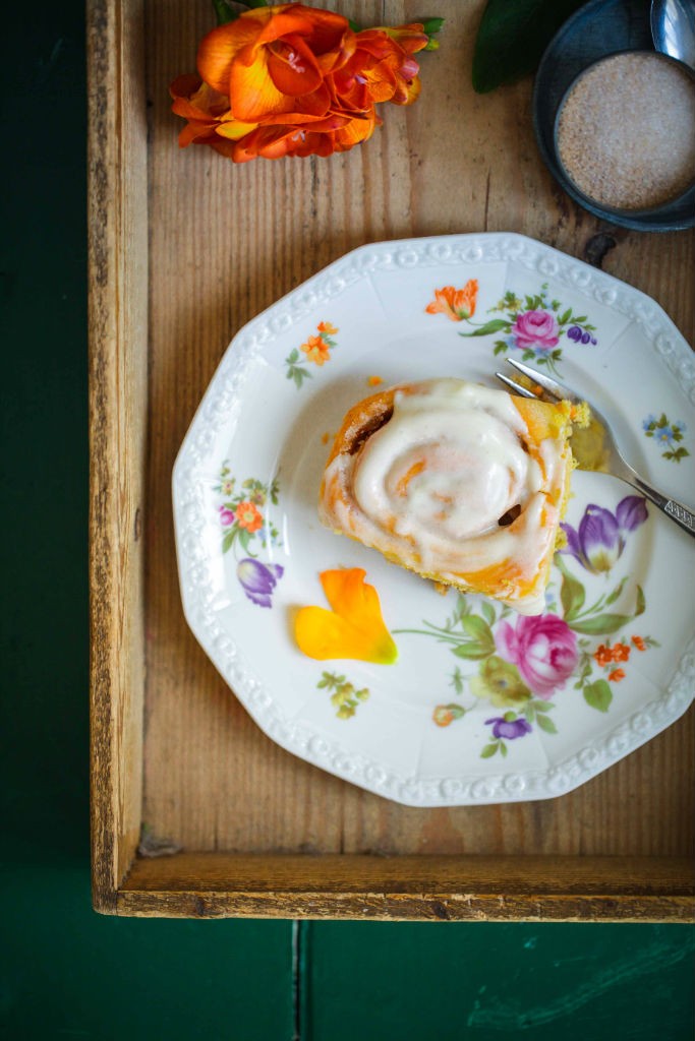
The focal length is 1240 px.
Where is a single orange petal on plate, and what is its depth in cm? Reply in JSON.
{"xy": [346, 621], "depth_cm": 44.0}
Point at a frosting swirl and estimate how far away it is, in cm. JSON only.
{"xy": [457, 487], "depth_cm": 40.7}
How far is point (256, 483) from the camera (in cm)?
43.9
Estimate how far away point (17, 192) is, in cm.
45.4
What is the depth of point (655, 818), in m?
0.441
